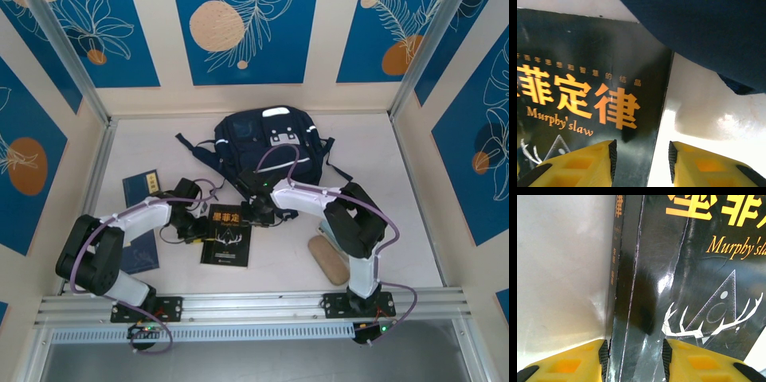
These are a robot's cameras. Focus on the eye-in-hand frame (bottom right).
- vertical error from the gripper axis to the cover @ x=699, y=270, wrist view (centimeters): 4.3 up
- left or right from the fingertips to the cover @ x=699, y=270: right
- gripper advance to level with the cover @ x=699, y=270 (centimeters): 1.1
